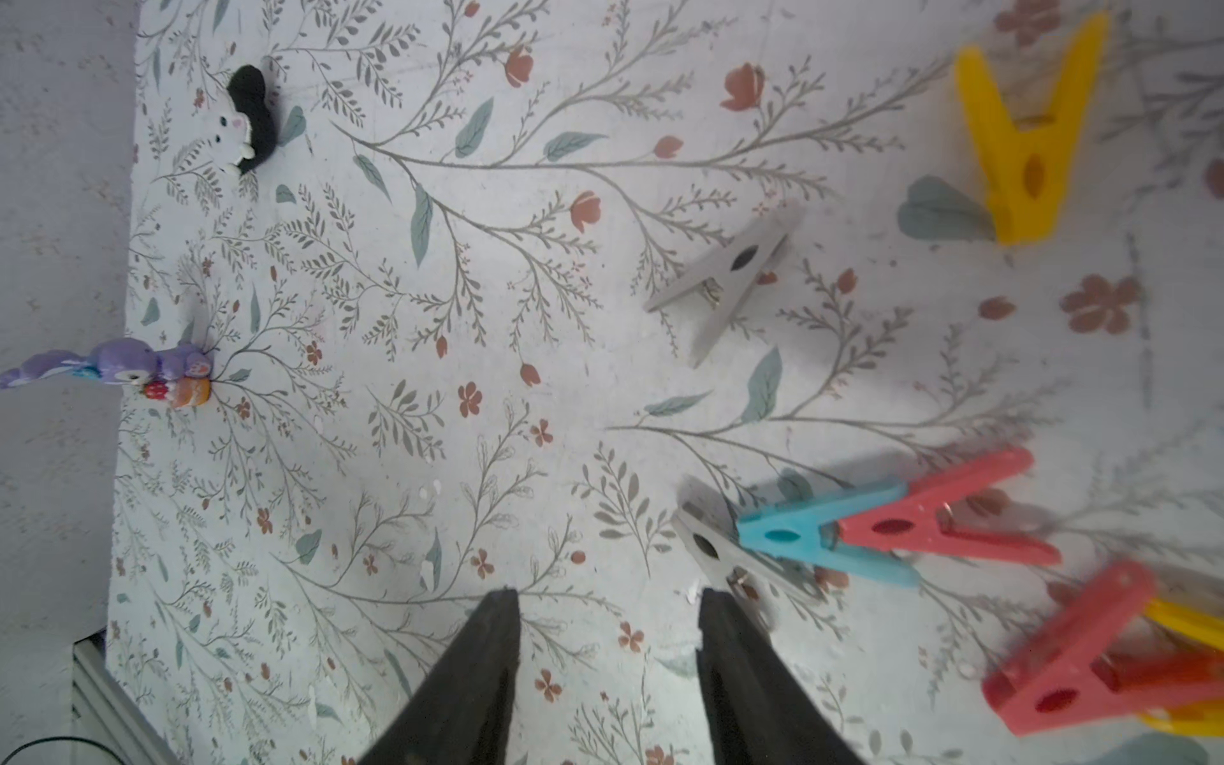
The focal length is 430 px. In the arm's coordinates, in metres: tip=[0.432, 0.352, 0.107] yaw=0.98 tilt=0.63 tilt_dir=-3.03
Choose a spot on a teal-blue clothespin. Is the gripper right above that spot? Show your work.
Teal-blue clothespin: pixel (792, 532)
Where the gripper would land: (692, 518)
Error right in the image ~ 0.035 m
Error up in the image ~ 0.000 m
Image right, in the arm's axes = (cos(yaw), sin(yaw)) = (cos(0.98), sin(0.98)) = (0.557, 0.830)
Image up, in the arm's axes = (-sin(yaw), cos(yaw)) = (-0.830, 0.557)
Move = error right * image right + error up * image up = 0.035 * (0.557, 0.830) + 0.000 * (-0.830, 0.557) = (0.019, 0.029) m
Target = tip + move = (0.432, 0.352) + (0.019, 0.029) = (0.451, 0.381) m
Distance to move = sqrt(0.019**2 + 0.029**2) = 0.035 m
Lined up (within 0.02 m)? 0.035 >= 0.02, so no
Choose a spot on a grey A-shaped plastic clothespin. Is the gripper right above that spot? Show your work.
Grey A-shaped plastic clothespin: pixel (733, 264)
Where the gripper would land: (692, 518)
Error right in the image ~ 0.015 m
Error up in the image ~ 0.089 m
Image right, in the arm's axes = (cos(yaw), sin(yaw)) = (cos(0.98), sin(0.98)) = (0.557, 0.830)
Image up, in the arm's axes = (-sin(yaw), cos(yaw)) = (-0.830, 0.557)
Move = error right * image right + error up * image up = 0.015 * (0.557, 0.830) + 0.089 * (-0.830, 0.557) = (-0.066, 0.062) m
Target = tip + move = (0.432, 0.352) + (-0.066, 0.062) = (0.366, 0.414) m
Distance to move = sqrt((-0.066)**2 + 0.062**2) = 0.091 m
Lined up (within 0.02 m)? 0.091 >= 0.02, so no
